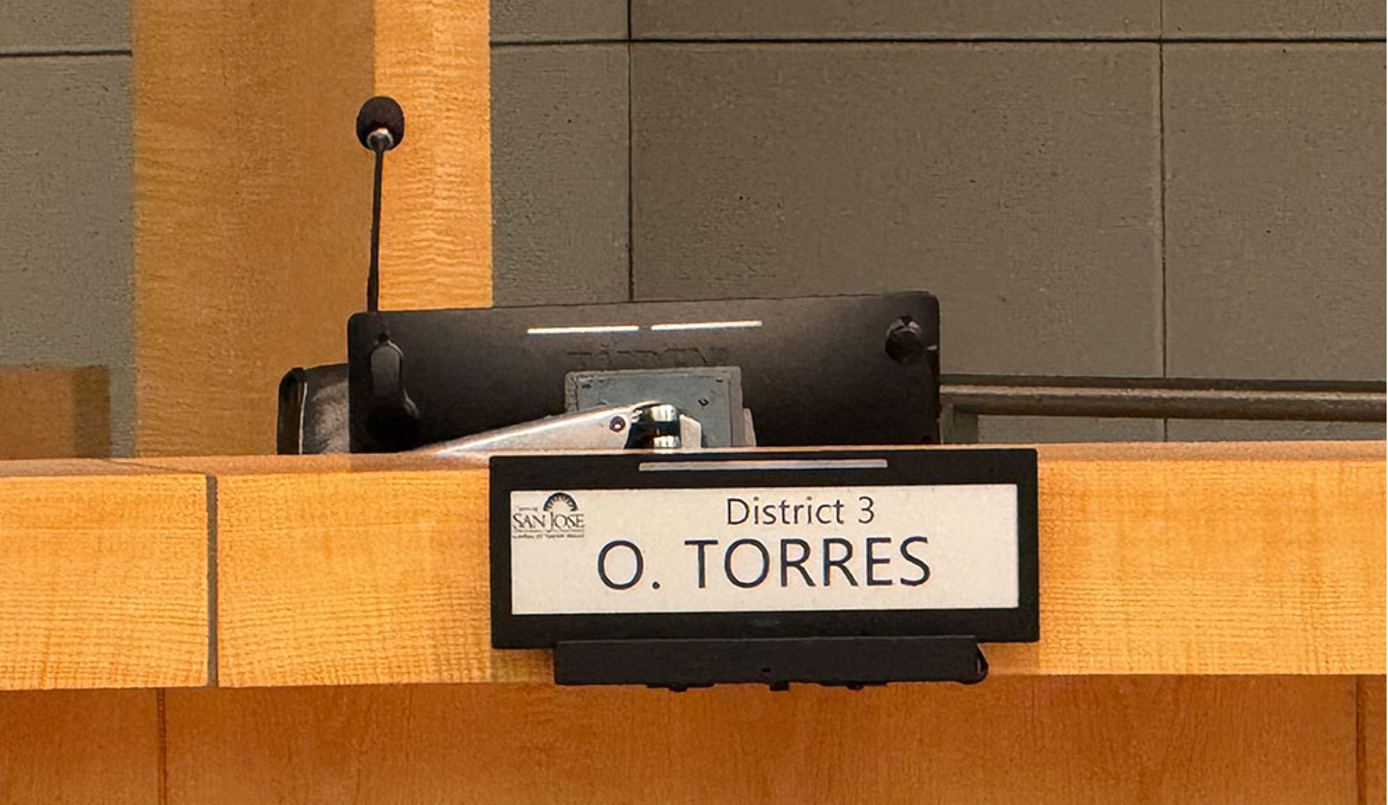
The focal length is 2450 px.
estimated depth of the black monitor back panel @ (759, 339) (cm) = 223.8
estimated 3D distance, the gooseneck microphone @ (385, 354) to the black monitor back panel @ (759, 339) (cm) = 34.3
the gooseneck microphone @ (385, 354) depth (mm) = 2238
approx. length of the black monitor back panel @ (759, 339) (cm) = 53.5
